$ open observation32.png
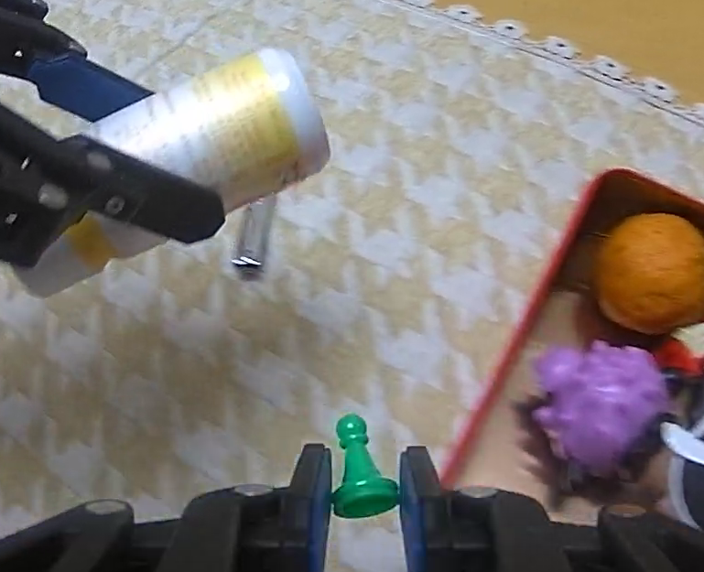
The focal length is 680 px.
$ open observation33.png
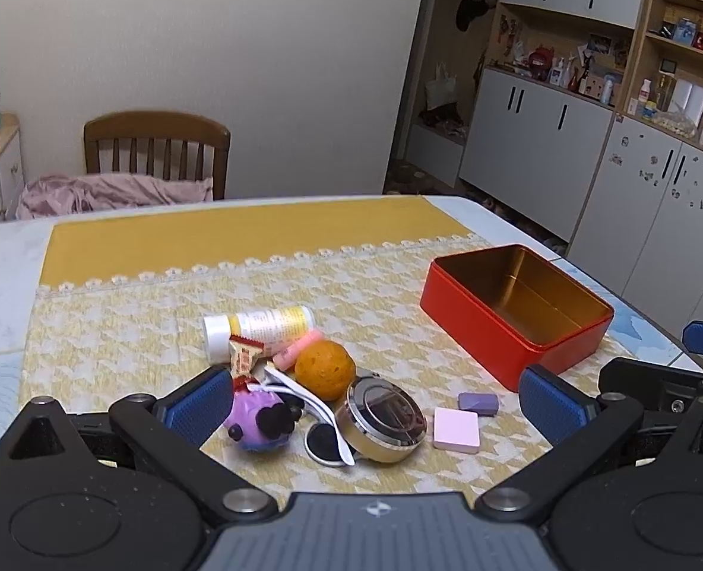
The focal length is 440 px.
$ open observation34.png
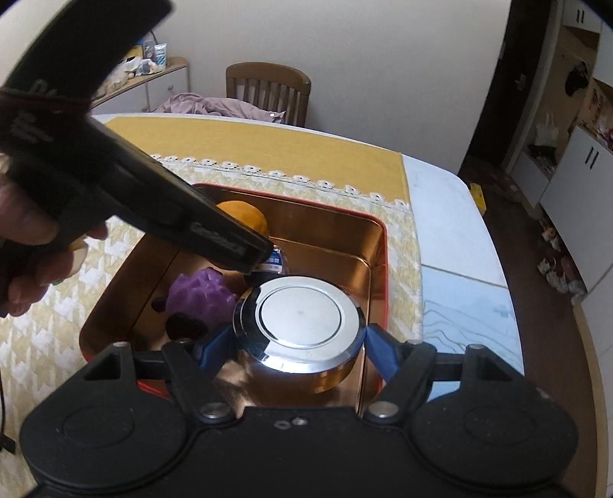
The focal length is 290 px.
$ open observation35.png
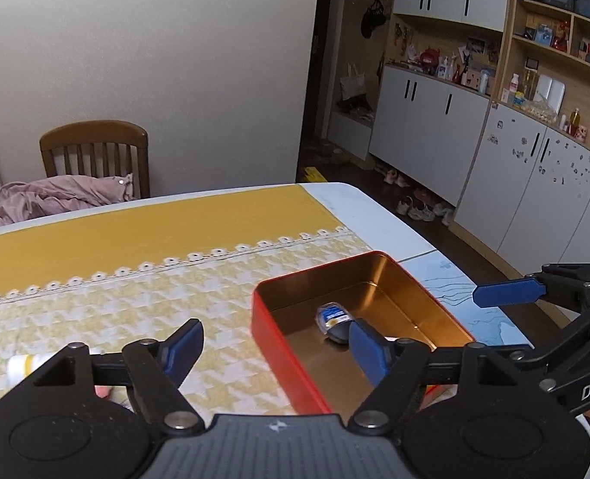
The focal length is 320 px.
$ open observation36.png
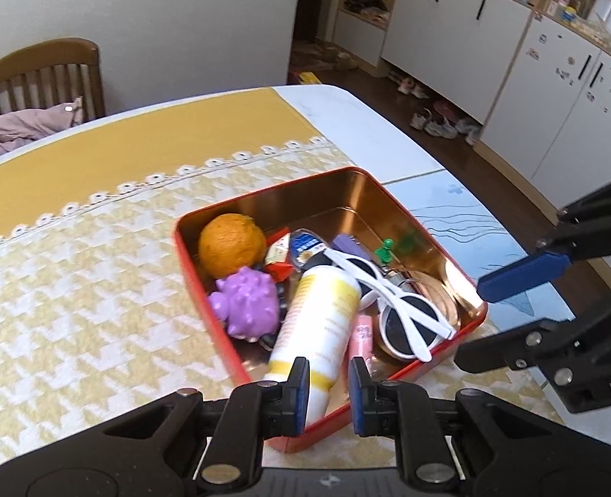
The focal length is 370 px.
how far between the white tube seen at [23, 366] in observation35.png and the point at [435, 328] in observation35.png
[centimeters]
44.4 centimetres or so.

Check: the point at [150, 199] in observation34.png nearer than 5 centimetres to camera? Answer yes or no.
No

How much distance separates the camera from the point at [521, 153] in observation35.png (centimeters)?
152.9 centimetres, roughly.

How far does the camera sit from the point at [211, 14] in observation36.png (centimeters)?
Estimated at 99.7 centimetres.

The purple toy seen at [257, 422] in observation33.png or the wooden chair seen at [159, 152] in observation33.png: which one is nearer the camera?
Closer: the purple toy

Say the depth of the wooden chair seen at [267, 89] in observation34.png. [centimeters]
It's roughly 101.8 centimetres from the lens.

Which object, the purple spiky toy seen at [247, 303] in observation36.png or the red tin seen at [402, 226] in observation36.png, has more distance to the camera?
Looks like the red tin.

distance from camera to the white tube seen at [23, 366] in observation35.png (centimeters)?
Roughly 20.7 centimetres from the viewpoint.

